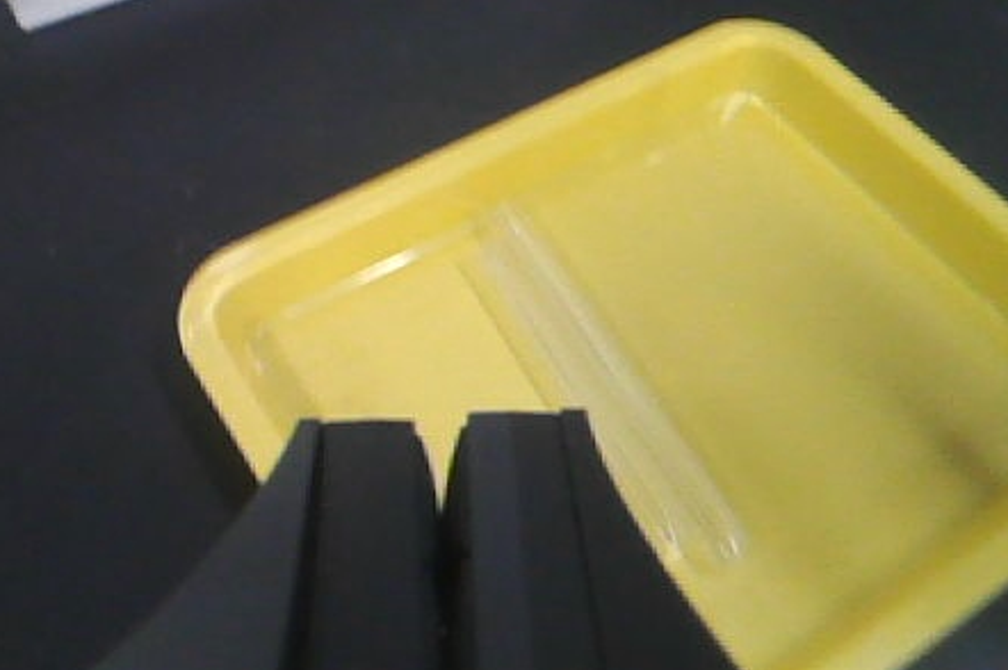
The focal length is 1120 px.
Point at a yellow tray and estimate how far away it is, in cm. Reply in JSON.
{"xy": [858, 390], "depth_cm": 46.4}
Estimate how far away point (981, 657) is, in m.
0.404
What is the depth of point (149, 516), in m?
0.423
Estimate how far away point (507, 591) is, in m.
0.088
